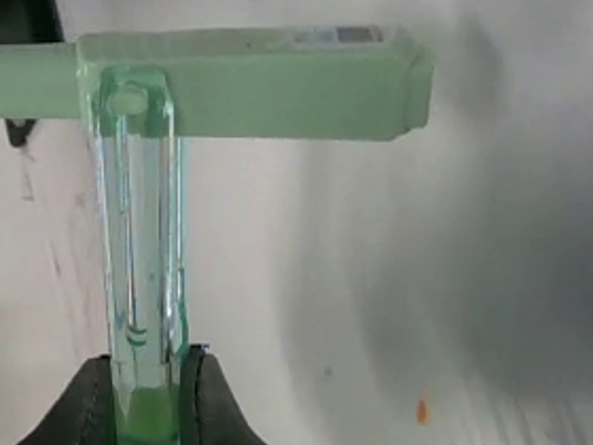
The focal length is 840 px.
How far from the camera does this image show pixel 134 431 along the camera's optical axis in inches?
4.00

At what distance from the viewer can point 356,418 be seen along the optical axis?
6.87 inches

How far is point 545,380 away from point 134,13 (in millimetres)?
172

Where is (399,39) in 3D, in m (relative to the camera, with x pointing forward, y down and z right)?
(0.119, -0.025, 0.014)

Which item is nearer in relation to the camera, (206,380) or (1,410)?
(206,380)

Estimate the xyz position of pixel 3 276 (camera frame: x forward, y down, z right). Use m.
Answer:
(0.474, 0.032, -0.172)

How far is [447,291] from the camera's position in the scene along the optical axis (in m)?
0.147

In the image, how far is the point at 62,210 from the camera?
0.345 meters

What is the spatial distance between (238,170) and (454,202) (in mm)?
76

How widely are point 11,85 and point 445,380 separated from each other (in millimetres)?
88

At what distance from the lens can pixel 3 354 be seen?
1.662ft

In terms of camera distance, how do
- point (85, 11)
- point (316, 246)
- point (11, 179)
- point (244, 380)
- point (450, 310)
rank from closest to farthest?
point (450, 310)
point (316, 246)
point (244, 380)
point (85, 11)
point (11, 179)

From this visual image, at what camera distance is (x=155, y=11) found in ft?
0.779

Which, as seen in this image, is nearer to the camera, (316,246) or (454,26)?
(454,26)

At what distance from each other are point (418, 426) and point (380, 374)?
13 mm

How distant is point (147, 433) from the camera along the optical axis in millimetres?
102

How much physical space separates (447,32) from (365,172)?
0.109 ft

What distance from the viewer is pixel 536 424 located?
133 millimetres

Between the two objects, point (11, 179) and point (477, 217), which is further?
point (11, 179)

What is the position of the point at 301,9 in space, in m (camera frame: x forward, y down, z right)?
(0.175, -0.043, 0.001)

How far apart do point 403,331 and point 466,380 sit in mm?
17

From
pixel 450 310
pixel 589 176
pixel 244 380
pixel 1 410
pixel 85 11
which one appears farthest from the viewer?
pixel 1 410

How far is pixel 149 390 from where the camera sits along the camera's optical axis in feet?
0.392
